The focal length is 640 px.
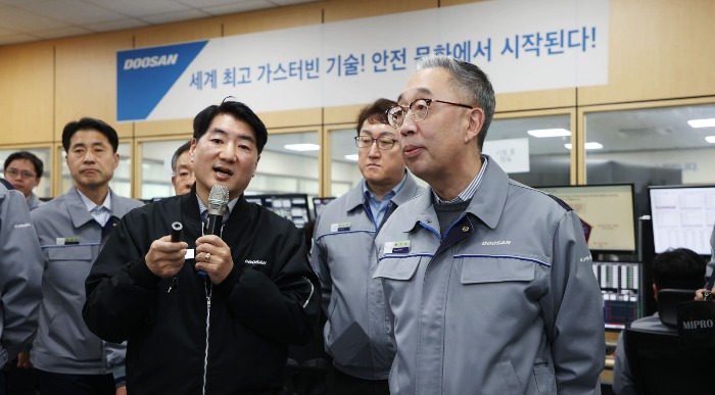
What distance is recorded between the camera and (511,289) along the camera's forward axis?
1.35 m

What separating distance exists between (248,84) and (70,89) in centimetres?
241

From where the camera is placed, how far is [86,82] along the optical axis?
7.31 meters

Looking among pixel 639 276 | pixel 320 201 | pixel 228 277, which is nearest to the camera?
pixel 228 277

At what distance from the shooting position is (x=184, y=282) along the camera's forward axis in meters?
1.61

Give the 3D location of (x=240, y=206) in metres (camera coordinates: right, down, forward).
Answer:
(-0.32, 0.02, 1.72)

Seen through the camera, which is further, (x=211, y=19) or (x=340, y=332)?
(x=211, y=19)

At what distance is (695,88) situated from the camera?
15.7ft

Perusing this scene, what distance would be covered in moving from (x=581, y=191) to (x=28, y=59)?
22.0ft

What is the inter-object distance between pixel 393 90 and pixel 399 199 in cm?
344

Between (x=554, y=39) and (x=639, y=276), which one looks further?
(x=554, y=39)

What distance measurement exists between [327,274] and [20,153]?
3463 millimetres

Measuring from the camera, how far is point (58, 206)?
256cm

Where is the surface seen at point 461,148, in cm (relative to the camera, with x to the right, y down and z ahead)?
(24, -12, 150)

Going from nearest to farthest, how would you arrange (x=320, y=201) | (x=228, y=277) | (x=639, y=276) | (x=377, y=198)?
(x=228, y=277), (x=377, y=198), (x=639, y=276), (x=320, y=201)

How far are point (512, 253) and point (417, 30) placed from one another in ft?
15.2

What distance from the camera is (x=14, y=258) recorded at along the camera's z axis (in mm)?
2102

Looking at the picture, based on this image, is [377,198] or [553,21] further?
[553,21]

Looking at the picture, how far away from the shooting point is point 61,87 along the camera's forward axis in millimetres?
7461

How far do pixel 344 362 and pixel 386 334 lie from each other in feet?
0.72

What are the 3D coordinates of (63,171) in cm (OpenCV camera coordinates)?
(-344, -30, 748)

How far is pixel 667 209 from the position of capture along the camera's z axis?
3816 mm

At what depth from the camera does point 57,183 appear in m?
7.48
